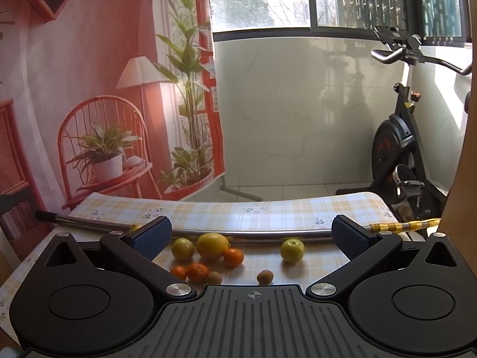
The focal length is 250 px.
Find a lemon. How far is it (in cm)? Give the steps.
Pixel: (212, 246)
Edges: (198, 238), (224, 253)
Span in pixels = sqrt((224 - 198)**2 + (253 - 238)**2) = 30 px
True span ~ 5.7 cm
Distance from the camera = focal length * true span / span in pixels = 250 * 5.7 / 30 = 47.5 cm
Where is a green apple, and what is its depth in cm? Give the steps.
Pixel: (292, 251)
Edges: (279, 251), (304, 251)
Span in pixels = 304 - 279 = 25 px
True span ~ 4.6 cm
Distance from the camera = focal length * true span / span in pixels = 250 * 4.6 / 25 = 46.0 cm
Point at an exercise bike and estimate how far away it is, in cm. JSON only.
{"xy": [400, 140], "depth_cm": 104.3}
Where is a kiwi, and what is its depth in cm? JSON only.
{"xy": [214, 277], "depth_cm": 39.2}
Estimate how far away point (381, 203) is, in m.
0.598
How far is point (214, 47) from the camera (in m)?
1.345
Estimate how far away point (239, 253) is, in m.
0.437
